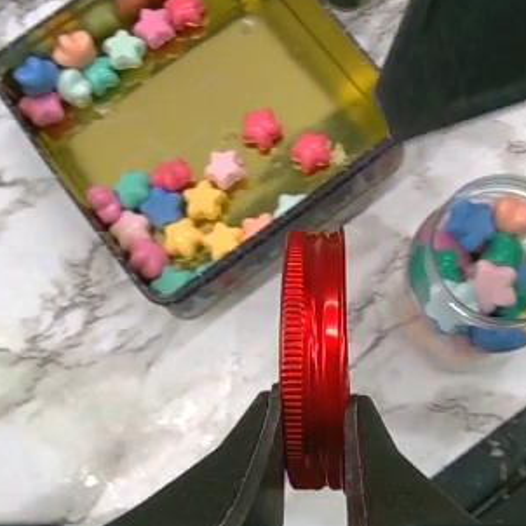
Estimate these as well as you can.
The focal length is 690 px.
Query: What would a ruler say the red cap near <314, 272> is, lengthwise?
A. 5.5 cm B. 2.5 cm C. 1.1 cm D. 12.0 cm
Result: A. 5.5 cm
